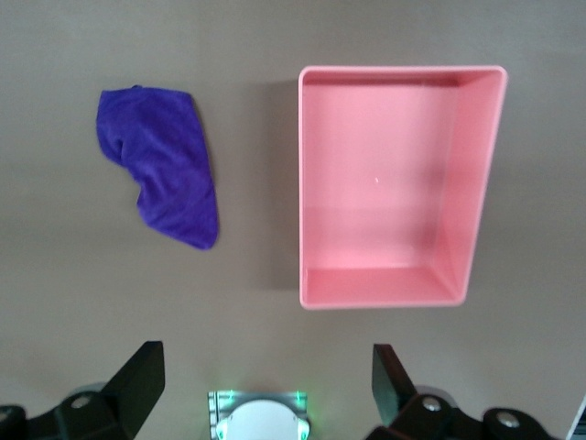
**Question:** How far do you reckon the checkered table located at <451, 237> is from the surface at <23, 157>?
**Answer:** The camera can't see the checkered table from here.

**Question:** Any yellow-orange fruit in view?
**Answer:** No

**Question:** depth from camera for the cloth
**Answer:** 50.5 cm

